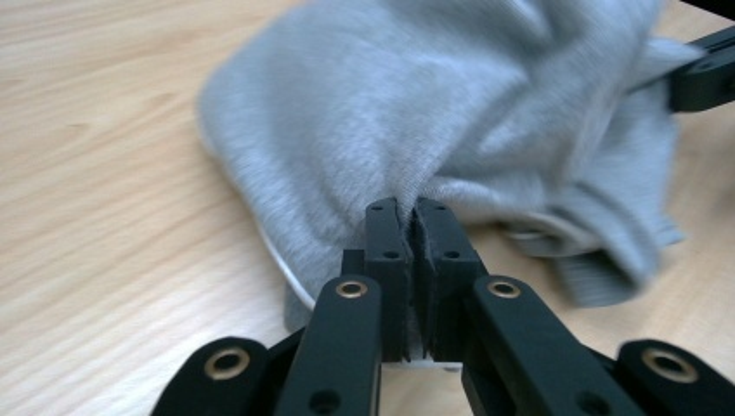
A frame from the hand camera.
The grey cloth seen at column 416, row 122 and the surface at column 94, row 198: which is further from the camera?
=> surface at column 94, row 198
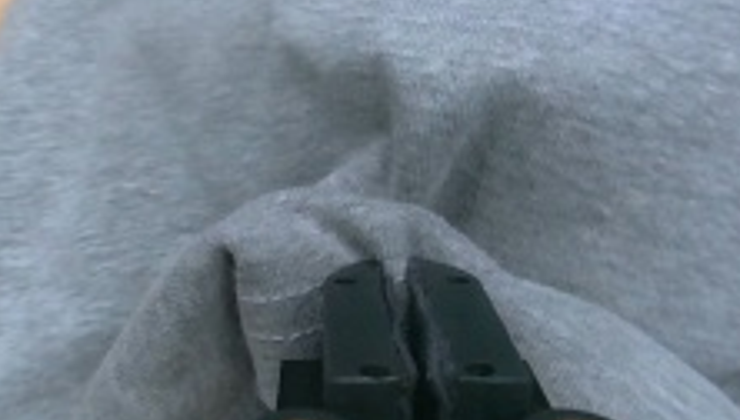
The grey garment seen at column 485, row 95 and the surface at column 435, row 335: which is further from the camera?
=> grey garment seen at column 485, row 95
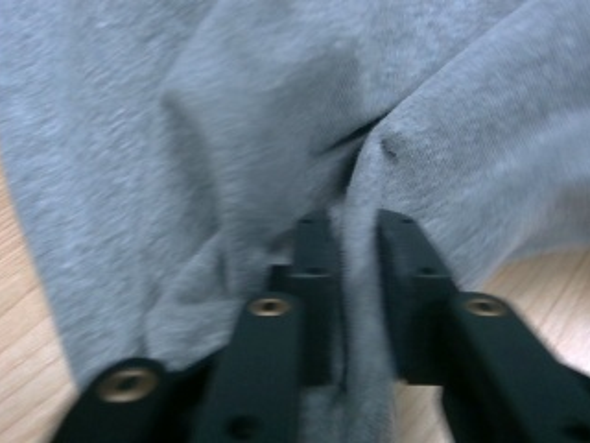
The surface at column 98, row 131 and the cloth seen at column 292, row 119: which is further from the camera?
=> surface at column 98, row 131
